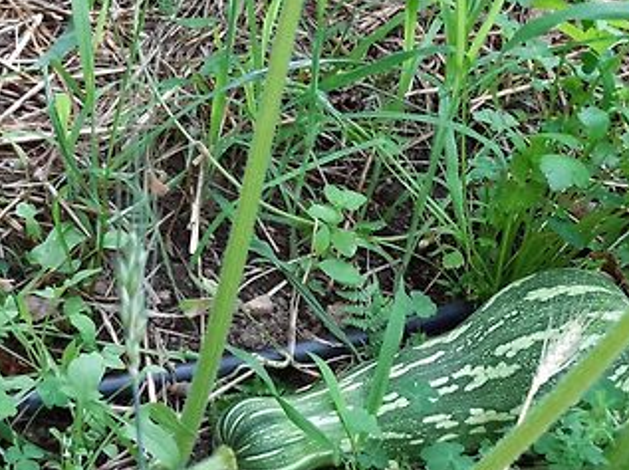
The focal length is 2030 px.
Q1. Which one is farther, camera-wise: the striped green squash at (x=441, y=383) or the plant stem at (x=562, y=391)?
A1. the striped green squash

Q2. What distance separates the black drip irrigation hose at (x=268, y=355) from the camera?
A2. 1.41 meters

